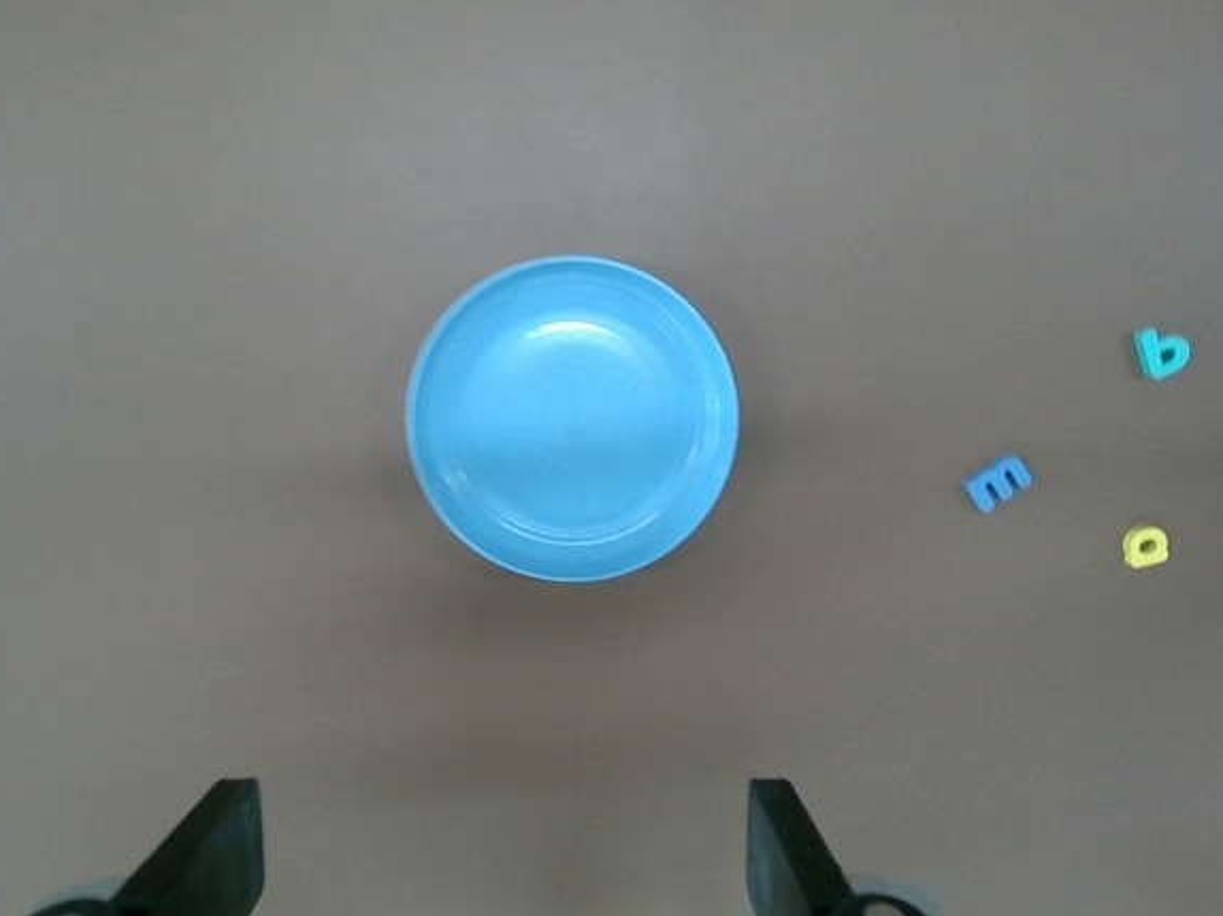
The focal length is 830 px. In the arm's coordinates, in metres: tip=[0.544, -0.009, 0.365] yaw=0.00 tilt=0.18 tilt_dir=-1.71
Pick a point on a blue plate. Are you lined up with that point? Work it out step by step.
Blue plate: pixel (574, 401)
Going straight down, the gripper lands at: (555, 433)
Gap right in the image ≈ 0.012 m
Gap up in the image ≈ 0.019 m
Image right, in the arm's axes = (cos(yaw), sin(yaw)) = (cos(0.00), sin(0.00)) = (1.000, 0.000)
Image up, in the arm's axes = (-sin(yaw), cos(yaw)) = (0.000, 1.000)
Move = gap right × image right + gap up × image up = 0.012 × (1.000, 0.000) + 0.019 × (0.000, 1.000) = (0.012, 0.019) m
Target = tip + move = (0.544, -0.009) + (0.012, 0.019) = (0.556, 0.010) m
Length of the move = √(0.012² + 0.019²) = 0.022 m
Lined up (within 0.02 m)? 0.022 ≥ 0.02, so no
